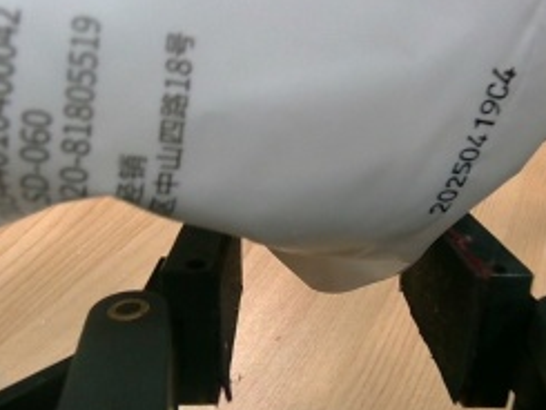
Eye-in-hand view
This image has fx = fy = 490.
Check whether the distance from the camera to the surface at (117, 59) is below 5 inches. Yes or no? Answer: yes
How much depth separates the surface at (462, 379) from the surface at (281, 379)? Reply in plain English. Answer: Something like 3.7 inches.
Can you tell how far the surface at (295, 402) is from the camera? Reply in plain English. Answer: That's 6.4 inches.
What depth does the camera see the surface at (482, 344) at? Reply in plain English. Answer: The camera is 2.9 inches from the surface at (482, 344).
Can you tell how far the surface at (408, 399) is from the camera? Reply in plain English. Answer: That's 6.4 inches.
Along the viewing direction, how far away is the surface at (41, 295)? Reply in plain English. Answer: It's roughly 7.8 inches from the lens.
Could you tell me how far apart the surface at (295, 402) and the surface at (41, 295) really are? Reply in plain English. Answer: Estimated: 4.5 inches.
Q: distance between the surface at (117, 59) and the surface at (281, 379)? Reply in plain English. Answer: Looks like 5.4 inches.
